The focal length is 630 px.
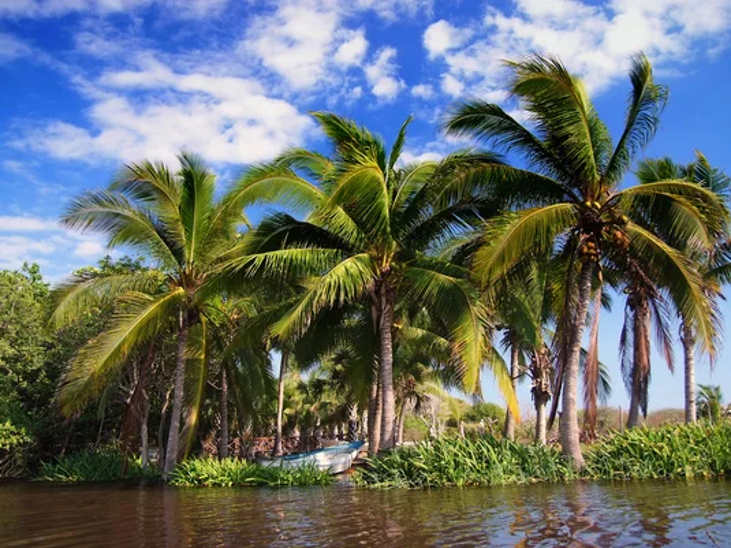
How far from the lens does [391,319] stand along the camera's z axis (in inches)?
684

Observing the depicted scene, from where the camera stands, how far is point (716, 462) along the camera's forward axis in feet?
44.8

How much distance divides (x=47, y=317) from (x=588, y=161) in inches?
624

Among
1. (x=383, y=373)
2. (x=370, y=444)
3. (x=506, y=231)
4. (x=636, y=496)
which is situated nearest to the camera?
(x=636, y=496)

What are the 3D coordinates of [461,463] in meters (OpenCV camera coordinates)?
(2.23, 4.43, 14.57)

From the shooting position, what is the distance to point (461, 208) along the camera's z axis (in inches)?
672

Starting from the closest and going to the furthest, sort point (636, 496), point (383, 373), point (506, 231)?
point (636, 496), point (506, 231), point (383, 373)

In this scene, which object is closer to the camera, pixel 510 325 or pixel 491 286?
pixel 491 286

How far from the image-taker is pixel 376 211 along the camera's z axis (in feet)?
52.7

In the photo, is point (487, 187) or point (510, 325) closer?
point (487, 187)

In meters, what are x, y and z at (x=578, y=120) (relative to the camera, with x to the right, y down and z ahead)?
(4.95, -3.56, 14.46)

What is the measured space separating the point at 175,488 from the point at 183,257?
682cm

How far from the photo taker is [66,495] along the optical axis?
16.1m

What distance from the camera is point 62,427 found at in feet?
87.5

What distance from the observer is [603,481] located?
45.7ft

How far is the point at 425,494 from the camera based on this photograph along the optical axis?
12979mm

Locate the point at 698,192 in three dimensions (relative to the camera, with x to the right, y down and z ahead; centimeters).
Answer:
(741, -182, 1379)

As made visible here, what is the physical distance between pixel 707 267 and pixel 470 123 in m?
11.5

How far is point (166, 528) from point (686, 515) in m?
7.34

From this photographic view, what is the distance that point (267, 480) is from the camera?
17.8 meters

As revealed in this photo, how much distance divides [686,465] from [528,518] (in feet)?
23.3

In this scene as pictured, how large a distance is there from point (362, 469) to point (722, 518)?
9733 millimetres

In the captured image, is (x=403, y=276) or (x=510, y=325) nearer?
(x=403, y=276)
